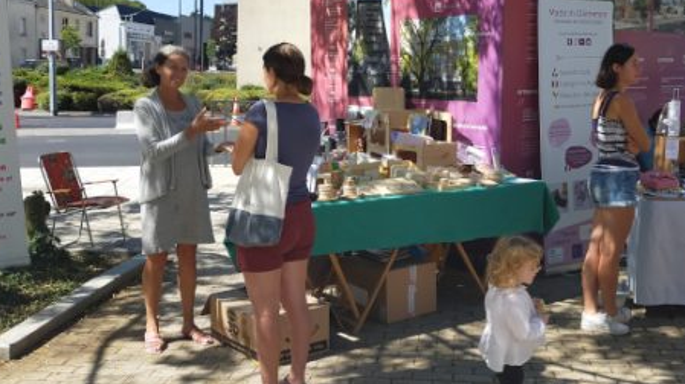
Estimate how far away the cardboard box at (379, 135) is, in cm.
687.9
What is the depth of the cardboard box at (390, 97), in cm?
702.3
